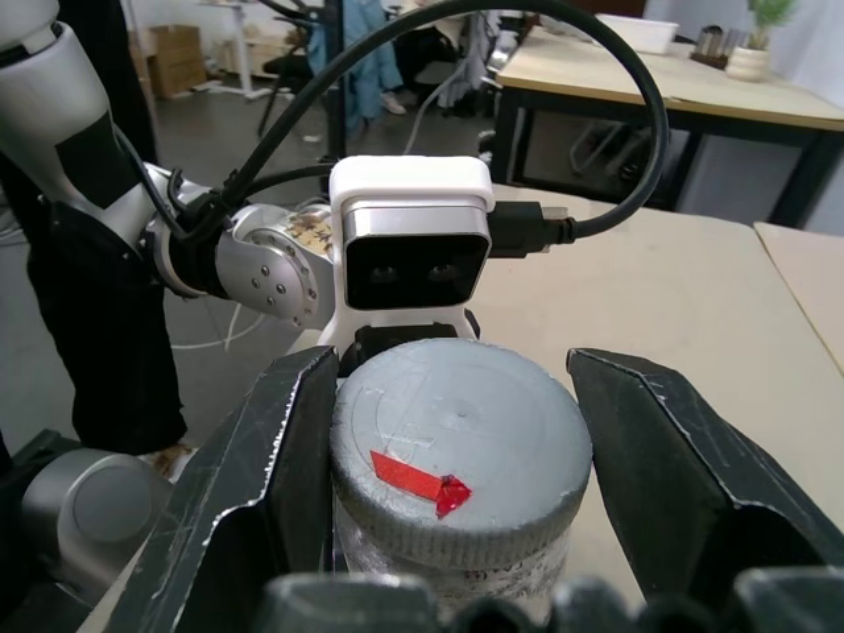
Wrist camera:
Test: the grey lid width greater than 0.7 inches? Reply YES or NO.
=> YES
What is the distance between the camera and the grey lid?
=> About 3.5 inches
